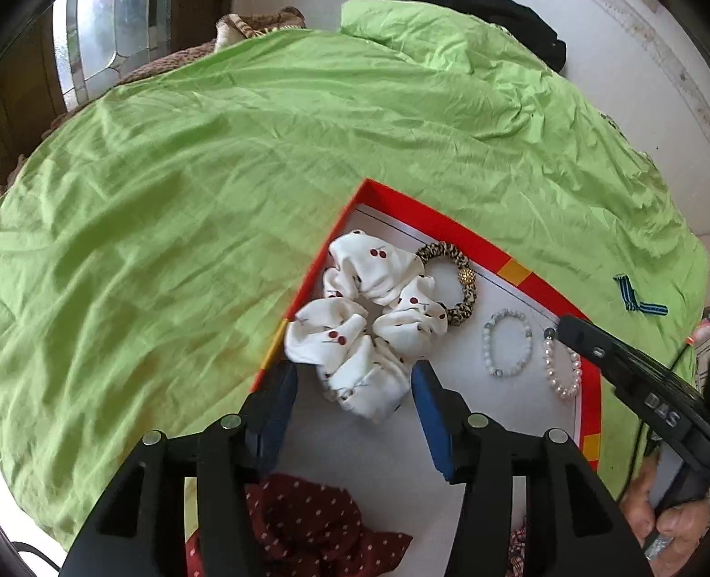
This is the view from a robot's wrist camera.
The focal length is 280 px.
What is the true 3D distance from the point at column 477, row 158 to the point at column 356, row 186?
0.205 meters
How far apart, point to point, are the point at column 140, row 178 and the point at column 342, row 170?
0.156 meters
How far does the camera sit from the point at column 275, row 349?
0.114 meters
